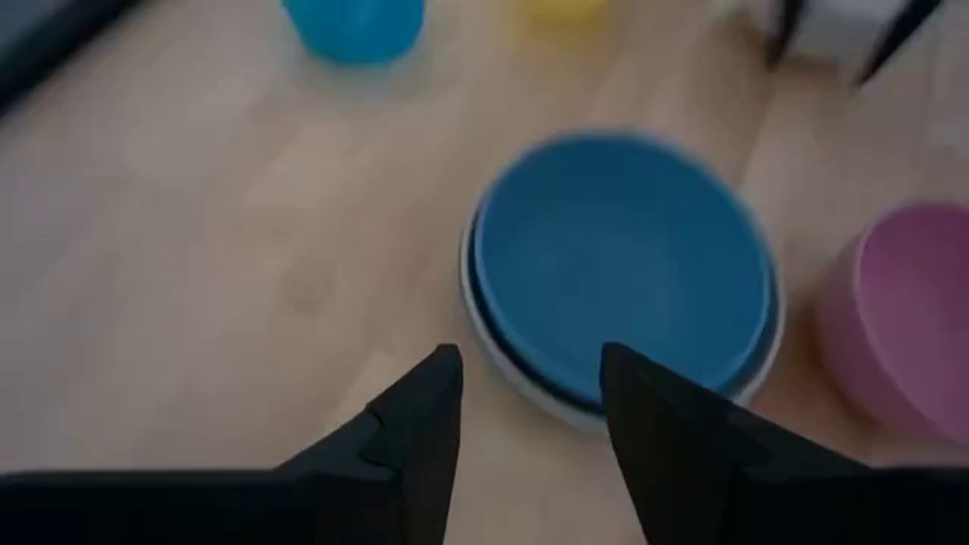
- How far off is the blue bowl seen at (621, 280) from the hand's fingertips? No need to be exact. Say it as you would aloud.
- Two hundred six millimetres
